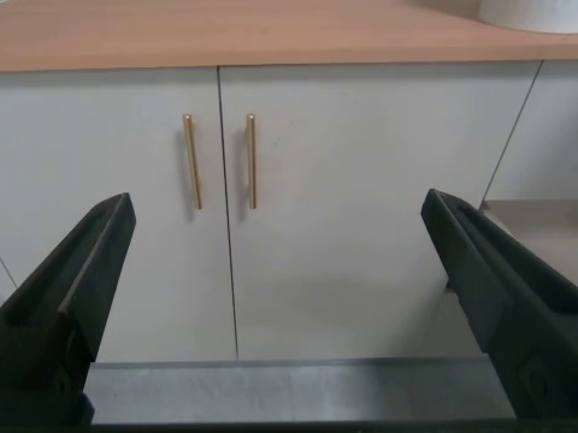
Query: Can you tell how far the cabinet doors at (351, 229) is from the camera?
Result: 66 cm
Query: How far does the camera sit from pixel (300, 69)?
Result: 49 cm
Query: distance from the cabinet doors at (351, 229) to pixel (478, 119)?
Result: 24 cm
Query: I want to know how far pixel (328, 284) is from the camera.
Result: 75 cm
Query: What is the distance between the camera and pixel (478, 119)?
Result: 56 cm
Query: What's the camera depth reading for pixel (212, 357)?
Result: 87 cm
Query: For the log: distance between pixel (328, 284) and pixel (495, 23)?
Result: 48 cm
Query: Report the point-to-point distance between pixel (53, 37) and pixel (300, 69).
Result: 33 cm
